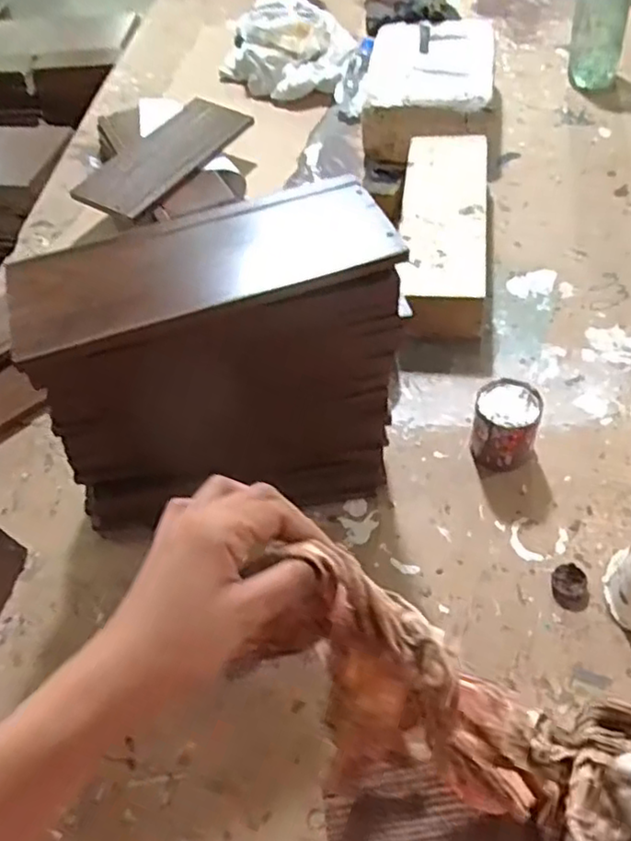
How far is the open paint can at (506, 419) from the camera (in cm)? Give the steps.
Edges: (506, 378), (506, 471)
True size ≈ 9.7 cm
Apparent size = 471 - 378 = 93 px
Focal length ≈ 650 px
Distance from the camera = focal length × true size / apparent size = 650 × 9.7 / 93 = 67.8 cm
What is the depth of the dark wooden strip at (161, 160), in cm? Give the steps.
Edges: (99, 210), (228, 108)
True size ≈ 24.7 cm
Apparent size = √((228 - 99)² + (210 - 108)²) = 164 px
Distance from the camera = focal length × true size / apparent size = 650 × 24.7 / 164 = 97.9 cm
